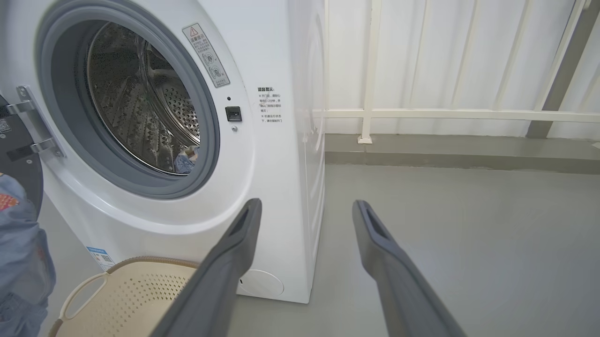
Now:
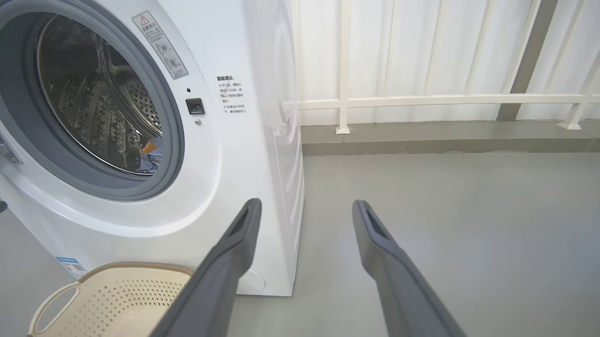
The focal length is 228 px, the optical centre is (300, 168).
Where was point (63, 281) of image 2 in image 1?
[93, 271]
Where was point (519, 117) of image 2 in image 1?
[550, 135]
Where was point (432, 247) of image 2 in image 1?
[454, 266]
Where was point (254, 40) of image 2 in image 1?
[295, 54]
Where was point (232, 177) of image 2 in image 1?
[262, 182]
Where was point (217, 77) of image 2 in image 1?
[258, 88]
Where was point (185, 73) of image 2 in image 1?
[227, 82]
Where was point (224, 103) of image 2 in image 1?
[262, 112]
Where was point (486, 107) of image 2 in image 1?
[516, 124]
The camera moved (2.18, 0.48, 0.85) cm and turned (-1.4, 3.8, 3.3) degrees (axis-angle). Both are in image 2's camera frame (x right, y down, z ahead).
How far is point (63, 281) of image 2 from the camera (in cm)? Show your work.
In image 1: (93, 271)
Lens distortion: too large to triangulate
Estimated depth ≈ 59.4 cm
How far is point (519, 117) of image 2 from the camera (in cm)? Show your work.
In image 1: (550, 135)
Lens distortion: too large to triangulate
Estimated depth ≈ 108.1 cm
